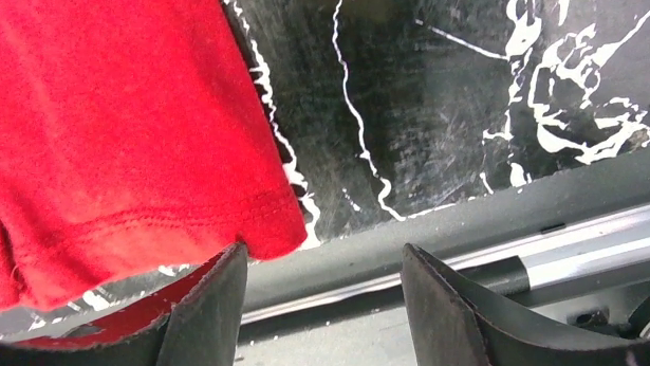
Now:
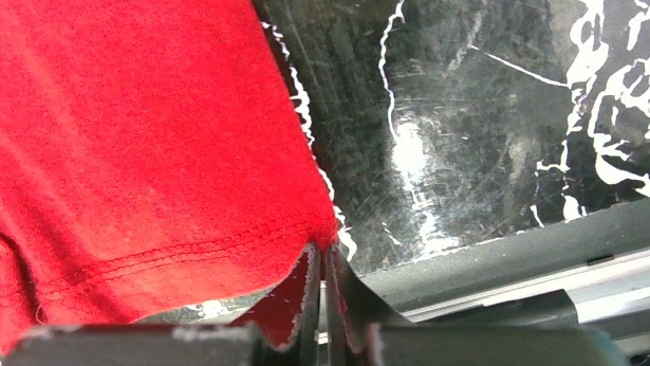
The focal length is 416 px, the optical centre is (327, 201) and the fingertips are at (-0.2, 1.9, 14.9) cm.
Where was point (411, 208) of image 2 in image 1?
[369, 175]
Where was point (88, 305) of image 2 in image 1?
[60, 267]
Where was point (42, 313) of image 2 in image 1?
[18, 274]
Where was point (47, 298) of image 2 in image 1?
[20, 261]
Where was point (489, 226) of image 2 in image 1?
[443, 193]
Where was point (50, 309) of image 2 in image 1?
[25, 271]
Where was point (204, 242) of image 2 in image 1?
[164, 209]
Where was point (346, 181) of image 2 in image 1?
[307, 149]
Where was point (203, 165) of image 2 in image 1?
[166, 134]
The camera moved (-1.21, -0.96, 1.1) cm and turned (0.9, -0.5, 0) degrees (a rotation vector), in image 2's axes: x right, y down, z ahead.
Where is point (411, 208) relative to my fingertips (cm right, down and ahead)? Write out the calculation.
Same point in image 1: (369, 175)
Lens distortion: small
Corrected for the turn = (369, 175) rotated by (-0.9, 0.5, 0) degrees = (373, 182)
Disparity in x = 373 - 411 = -38 px
Pixels from centre = 373 - 327 = 46 px
Depth = (focal length * move right - pixels from centre * move ahead) / disparity = (416 * (-1.21) - 46 * 1.1) / (-38) = (-503.36 - 50.6) / (-38) = -553.96 / (-38) = 14.6 cm
Right of the camera = (x - centre x) * depth / focal length = (411 - 327) * 14.6 / 416 = 2.9 cm
Down from the camera = (y - centre y) * depth / focal length = (208 - 201) * 14.6 / 416 = 0.2 cm
Offset = (right, down, depth) - fingertips = (2.9, 0.2, 14.6) - (-0.2, 1.9, 14.9) = (3.1, -1.7, -0.3) cm
Would the fingertips close on that exact spot? maybe
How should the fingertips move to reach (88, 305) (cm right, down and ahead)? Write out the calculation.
Same point in image 1: (60, 267)
Lens distortion: small
Corrected for the turn = (60, 267) rotated by (-0.9, 0.5, 0) degrees = (64, 273)
Disparity in y = 273 - 305 = -32 px
Pixels from centre = 273 - 201 = 72 px
Depth = (focal length * move down - pixels from centre * move ahead) / disparity = (416 * (-0.96) - 72 * 1.1) / (-32) = (-399.36 - 79.2) / (-32) = -478.56 / (-32) = 15.0 cm
Right of the camera: about -8.8 cm
Down from the camera: about 3.8 cm
Offset = (right, down, depth) - fingertips = (-8.8, 3.8, 15.0) - (-0.2, 1.9, 14.9) = (-8.6, 1.9, 0.1) cm
Would the fingertips close on that exact spot? no
